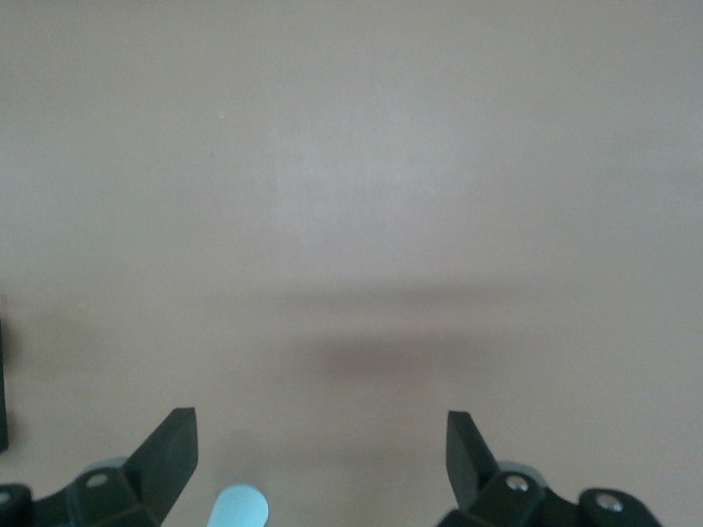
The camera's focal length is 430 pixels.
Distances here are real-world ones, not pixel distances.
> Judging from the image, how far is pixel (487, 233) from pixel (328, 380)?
About 11.2 in apart.
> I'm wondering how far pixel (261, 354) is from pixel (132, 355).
Looks like 7.1 in.
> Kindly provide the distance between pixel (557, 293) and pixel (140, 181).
roughly 22.2 in
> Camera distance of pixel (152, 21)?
Its depth is about 20.9 in.
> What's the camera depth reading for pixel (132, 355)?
22.8 in or so.
